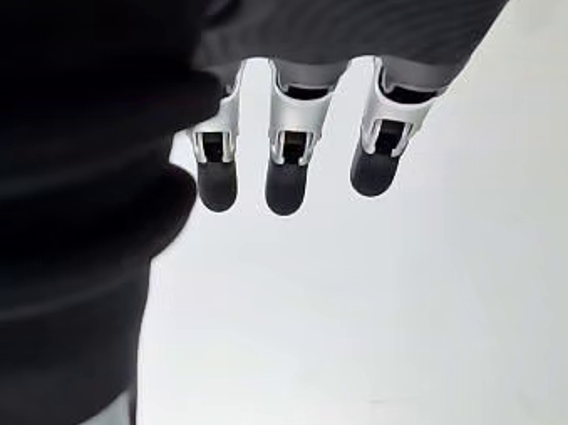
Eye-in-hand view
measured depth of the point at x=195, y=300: 65.5 cm
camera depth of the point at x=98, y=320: 6.4 cm
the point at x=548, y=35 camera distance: 56.0 cm
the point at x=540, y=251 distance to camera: 55.9 cm
